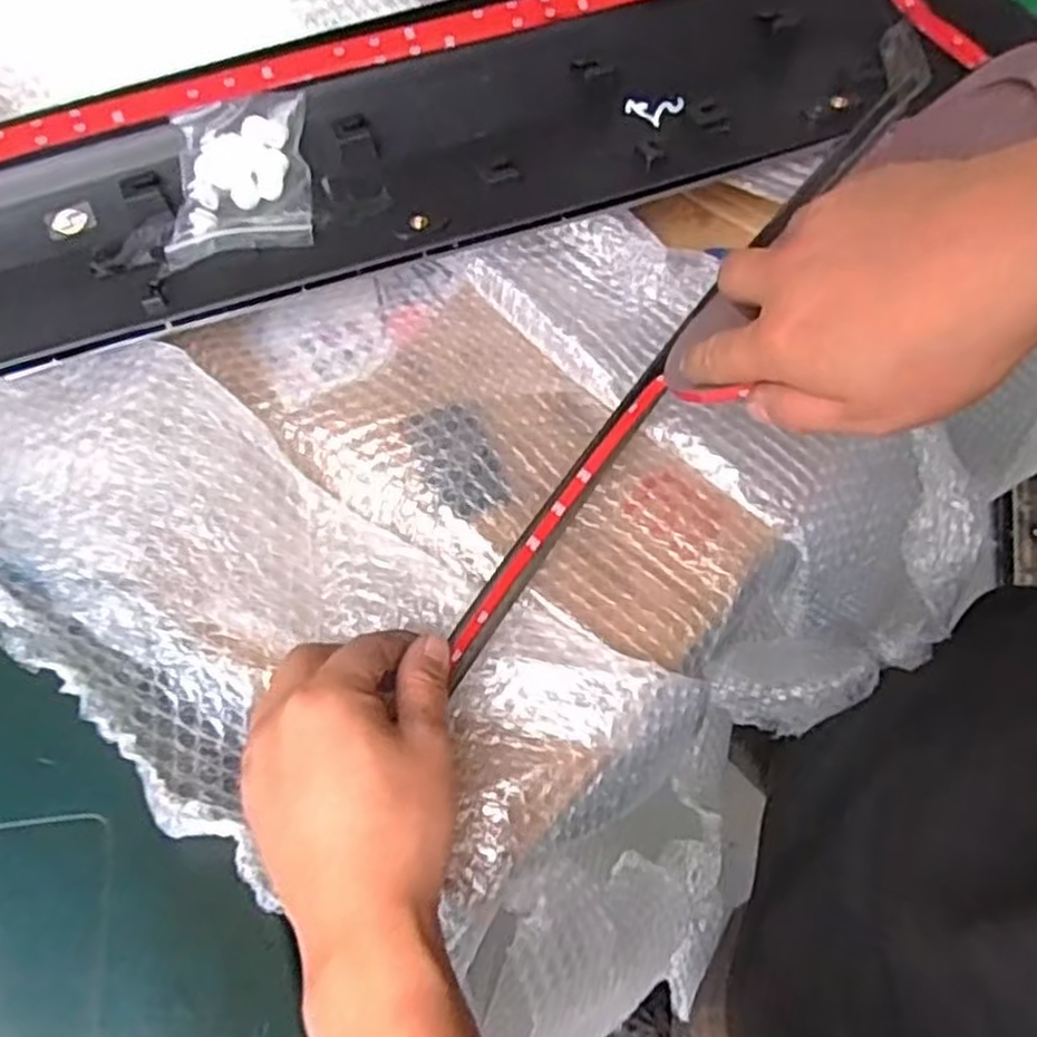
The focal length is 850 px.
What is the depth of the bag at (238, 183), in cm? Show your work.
Edge pixels: (302, 92), (164, 275)
Actual size ≈ 12.7 cm
Size in the image = √((302 − 164)² + (275 − 92)²) = 229 px
Depth = focal length × actual size ÷ size in the image = 850 × 12.7 ÷ 229 = 47.1 cm
